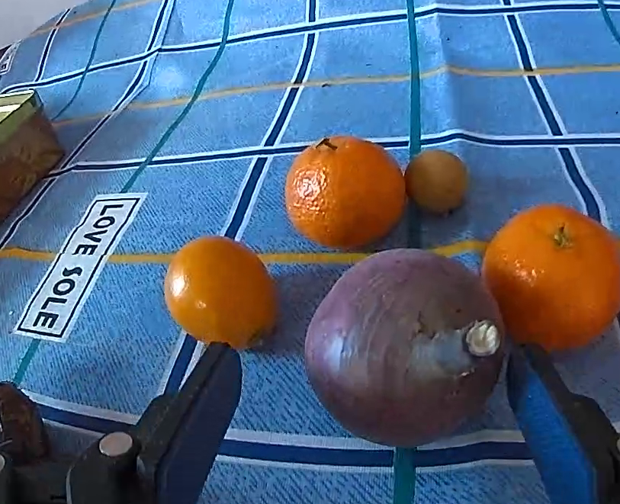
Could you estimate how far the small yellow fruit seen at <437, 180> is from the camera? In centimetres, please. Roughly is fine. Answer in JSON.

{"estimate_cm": 17}

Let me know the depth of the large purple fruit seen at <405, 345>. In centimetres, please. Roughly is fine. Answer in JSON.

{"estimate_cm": 10}

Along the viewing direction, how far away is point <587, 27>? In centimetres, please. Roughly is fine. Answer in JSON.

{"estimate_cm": 27}

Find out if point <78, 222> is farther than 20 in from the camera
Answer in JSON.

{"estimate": false}

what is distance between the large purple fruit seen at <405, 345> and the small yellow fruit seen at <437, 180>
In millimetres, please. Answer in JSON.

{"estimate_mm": 92}

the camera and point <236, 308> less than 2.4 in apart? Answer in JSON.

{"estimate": false}

